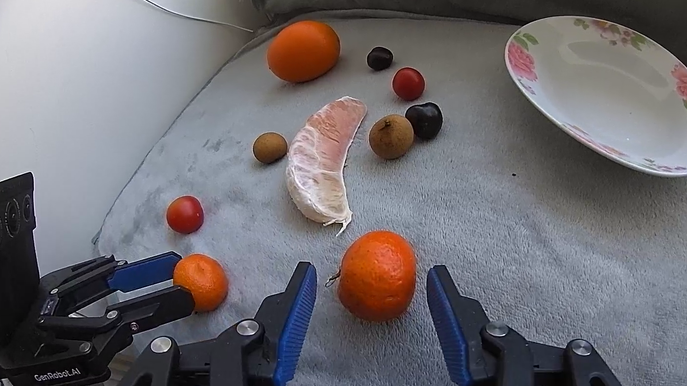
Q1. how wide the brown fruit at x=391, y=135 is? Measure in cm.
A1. 2.8 cm

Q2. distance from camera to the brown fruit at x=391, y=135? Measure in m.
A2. 0.178 m

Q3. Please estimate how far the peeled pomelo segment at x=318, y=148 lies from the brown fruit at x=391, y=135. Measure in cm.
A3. 5.2 cm

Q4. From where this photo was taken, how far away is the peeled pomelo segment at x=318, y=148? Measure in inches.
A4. 7.8 in

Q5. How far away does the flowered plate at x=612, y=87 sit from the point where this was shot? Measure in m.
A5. 0.164 m

